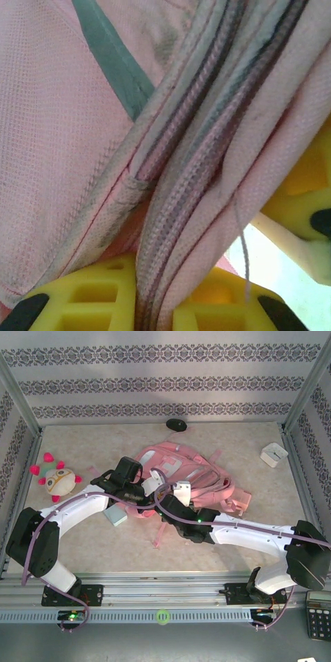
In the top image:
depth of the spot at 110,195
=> 0.071 m
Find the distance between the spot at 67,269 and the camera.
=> 0.079 m
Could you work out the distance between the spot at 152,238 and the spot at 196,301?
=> 0.018 m
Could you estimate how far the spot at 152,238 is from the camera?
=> 0.064 m
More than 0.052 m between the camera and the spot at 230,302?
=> yes
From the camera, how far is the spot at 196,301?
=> 0.065 m
